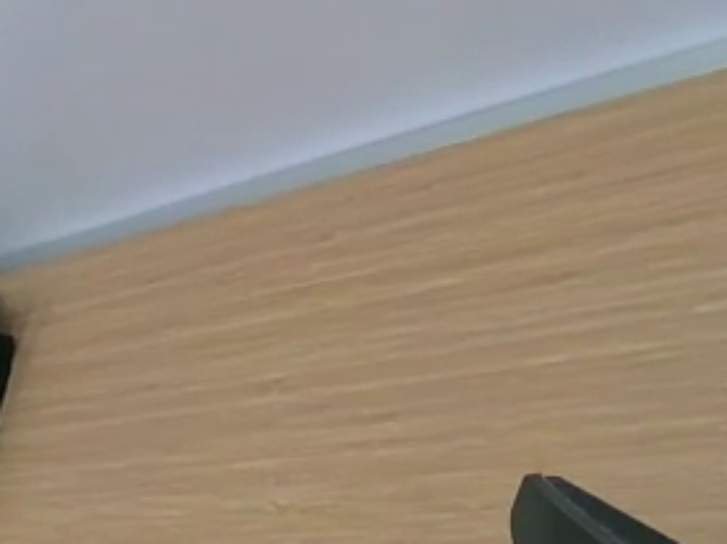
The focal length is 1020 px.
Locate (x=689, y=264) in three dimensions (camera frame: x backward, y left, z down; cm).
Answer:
(-52.5, -15.7, -0.2)

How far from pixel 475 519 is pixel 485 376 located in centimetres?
8.2

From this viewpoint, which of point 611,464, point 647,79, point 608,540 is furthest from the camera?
point 647,79

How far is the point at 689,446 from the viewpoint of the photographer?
1.534 feet

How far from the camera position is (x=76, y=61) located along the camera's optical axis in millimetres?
700

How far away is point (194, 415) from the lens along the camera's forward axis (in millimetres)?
641

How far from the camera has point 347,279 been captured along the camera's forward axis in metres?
0.643

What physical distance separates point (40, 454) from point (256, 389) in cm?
18.7

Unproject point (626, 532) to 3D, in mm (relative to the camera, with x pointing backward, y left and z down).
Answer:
(-117, -29, 30)

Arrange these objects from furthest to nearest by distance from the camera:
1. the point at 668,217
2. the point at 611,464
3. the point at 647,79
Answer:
1. the point at 647,79
2. the point at 668,217
3. the point at 611,464

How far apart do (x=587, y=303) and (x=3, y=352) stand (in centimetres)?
46.3

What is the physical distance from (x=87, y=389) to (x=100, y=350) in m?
0.032

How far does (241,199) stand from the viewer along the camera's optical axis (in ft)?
2.520

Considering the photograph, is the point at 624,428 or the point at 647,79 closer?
the point at 624,428

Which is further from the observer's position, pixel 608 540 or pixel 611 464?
pixel 611 464

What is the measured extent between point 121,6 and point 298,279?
0.208 meters

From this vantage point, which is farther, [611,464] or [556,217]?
[556,217]

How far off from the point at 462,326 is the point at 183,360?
0.205m

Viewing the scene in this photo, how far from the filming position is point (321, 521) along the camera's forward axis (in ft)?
1.781

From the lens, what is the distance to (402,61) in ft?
2.182

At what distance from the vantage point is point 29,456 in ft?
2.311

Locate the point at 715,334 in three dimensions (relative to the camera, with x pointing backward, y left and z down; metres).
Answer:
(-0.495, -0.161, 0.030)

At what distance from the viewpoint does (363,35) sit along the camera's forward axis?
0.650 m
